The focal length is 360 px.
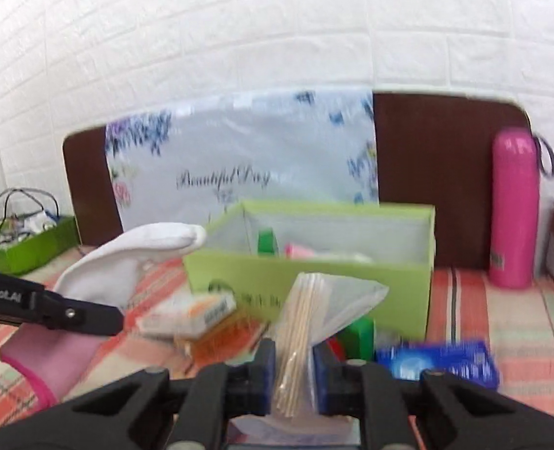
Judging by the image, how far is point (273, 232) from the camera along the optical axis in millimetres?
543

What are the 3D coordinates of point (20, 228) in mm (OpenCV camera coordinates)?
(-647, -8, 748)

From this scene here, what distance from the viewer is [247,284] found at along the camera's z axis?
39.7cm

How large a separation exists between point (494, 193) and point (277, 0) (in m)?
0.41

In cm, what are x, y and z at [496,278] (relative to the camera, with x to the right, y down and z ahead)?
(28.4, 6.4, 40.5)

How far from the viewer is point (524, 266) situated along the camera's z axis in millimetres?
380

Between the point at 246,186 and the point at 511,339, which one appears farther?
the point at 246,186

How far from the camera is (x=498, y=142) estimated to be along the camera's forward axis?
379 mm

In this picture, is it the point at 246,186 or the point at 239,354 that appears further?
the point at 246,186

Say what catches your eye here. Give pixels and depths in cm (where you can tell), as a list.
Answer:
- pink flask (515,211): 37.2 cm
- green box (315,265)
- green block (359,333): 29.2 cm
- blue packet (437,358): 29.2 cm
- glove (130,265)

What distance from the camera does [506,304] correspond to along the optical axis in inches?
14.32

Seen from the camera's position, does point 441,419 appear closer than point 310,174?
Yes

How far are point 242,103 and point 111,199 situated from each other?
13.53 inches

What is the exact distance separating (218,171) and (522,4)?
1.737 ft

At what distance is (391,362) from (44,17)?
972 mm

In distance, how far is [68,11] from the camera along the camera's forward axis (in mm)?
599

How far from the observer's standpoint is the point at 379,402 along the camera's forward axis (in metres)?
0.07

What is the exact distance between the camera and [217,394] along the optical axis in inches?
2.99
